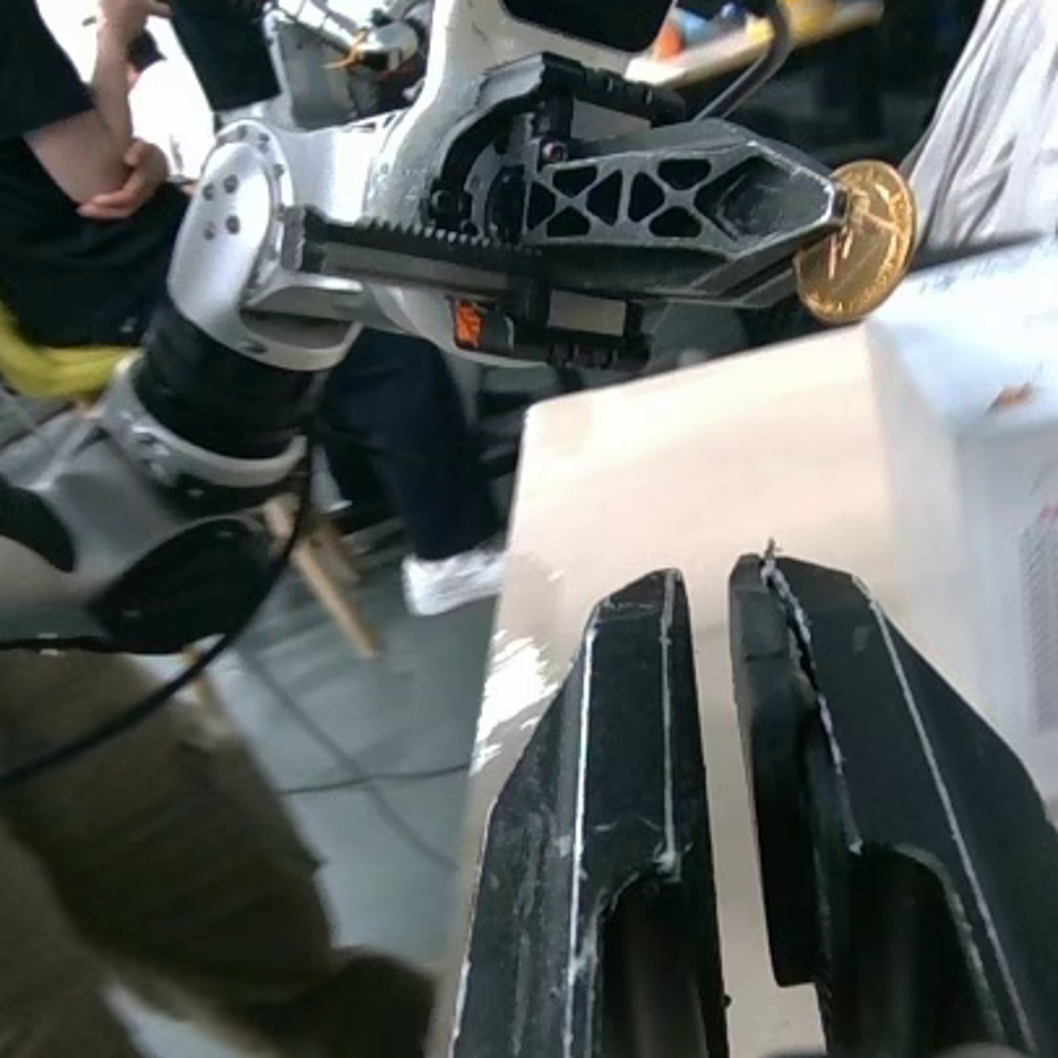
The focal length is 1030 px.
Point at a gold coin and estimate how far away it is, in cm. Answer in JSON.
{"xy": [845, 274], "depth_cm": 14.8}
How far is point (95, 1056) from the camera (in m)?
0.53
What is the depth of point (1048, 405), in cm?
26.9
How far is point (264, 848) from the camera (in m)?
0.76
